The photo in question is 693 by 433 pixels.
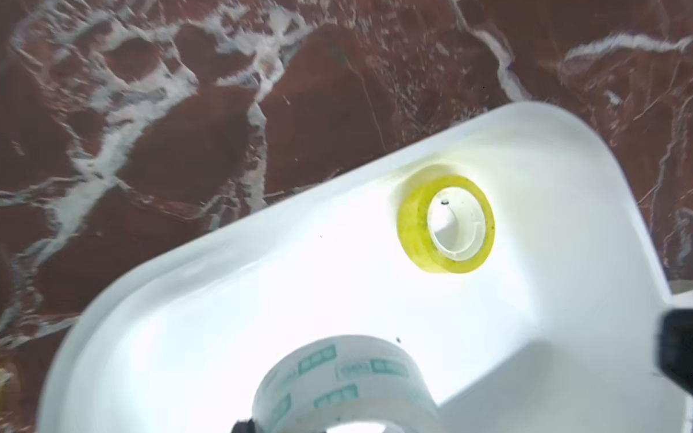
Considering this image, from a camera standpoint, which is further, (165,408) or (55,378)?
(165,408)

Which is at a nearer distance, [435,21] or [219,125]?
[219,125]

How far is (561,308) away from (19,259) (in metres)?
0.276

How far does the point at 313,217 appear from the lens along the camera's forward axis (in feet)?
0.650

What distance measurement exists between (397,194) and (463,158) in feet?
0.127

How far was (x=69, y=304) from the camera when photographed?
0.499 feet

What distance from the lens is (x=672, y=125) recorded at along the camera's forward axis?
1.067 ft

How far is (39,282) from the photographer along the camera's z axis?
14.8 cm

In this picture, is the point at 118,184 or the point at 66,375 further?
the point at 118,184

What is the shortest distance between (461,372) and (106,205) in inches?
7.96

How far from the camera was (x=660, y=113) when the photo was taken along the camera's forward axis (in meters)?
0.321

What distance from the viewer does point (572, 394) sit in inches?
9.15

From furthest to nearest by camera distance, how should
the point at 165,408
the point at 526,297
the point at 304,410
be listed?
the point at 526,297 > the point at 165,408 > the point at 304,410

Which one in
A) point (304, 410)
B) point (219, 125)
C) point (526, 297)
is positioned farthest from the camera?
point (526, 297)

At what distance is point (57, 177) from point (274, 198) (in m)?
0.103

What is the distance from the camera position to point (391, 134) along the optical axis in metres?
0.229

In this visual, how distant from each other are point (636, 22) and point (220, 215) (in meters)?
0.326

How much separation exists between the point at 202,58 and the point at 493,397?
0.762 feet

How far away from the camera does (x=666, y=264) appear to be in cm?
30.8

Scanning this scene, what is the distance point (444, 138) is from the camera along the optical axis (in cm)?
16.1

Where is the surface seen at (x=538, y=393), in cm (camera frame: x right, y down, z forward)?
(10.3, 9.2, 23.8)

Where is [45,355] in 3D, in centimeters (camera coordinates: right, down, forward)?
(-13.0, 5.7, 14.6)

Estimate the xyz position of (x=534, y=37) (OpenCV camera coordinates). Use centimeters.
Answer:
(11.9, -11.0, 28.1)
